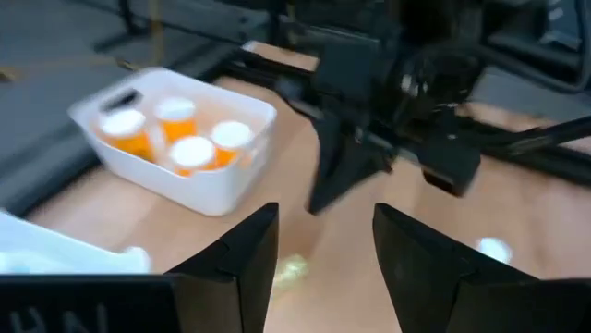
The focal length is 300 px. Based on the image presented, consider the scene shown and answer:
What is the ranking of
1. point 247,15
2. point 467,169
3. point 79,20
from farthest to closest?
point 247,15 → point 79,20 → point 467,169

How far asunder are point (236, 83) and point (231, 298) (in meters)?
0.533

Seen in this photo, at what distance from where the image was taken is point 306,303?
28.1 centimetres

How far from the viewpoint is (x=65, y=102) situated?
1.824m

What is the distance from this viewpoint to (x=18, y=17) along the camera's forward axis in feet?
8.676

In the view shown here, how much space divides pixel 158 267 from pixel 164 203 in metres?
0.080

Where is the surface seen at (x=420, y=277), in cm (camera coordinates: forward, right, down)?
(7.3, 3.0, 2.7)

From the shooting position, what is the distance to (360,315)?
27.8 centimetres

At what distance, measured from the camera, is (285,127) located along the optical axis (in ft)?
1.565

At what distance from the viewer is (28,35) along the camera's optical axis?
2.432 metres

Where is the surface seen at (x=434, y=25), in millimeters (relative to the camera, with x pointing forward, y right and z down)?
(209, 96, -102)

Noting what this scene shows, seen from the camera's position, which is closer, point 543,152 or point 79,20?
point 543,152

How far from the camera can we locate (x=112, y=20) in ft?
9.296

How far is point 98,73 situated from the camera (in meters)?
2.106

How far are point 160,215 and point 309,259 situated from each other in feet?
0.569

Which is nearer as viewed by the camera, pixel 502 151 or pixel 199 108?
pixel 199 108

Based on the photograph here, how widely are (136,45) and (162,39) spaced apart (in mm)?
253
